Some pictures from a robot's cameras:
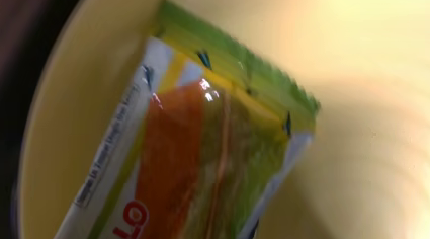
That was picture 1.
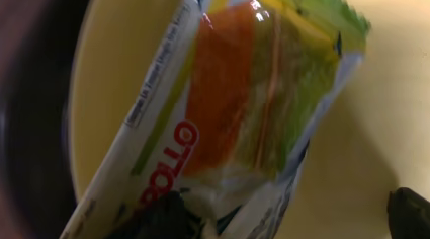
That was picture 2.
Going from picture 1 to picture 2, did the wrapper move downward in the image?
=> No
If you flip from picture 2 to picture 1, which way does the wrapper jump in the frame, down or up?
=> Down
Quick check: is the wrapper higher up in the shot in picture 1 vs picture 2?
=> No
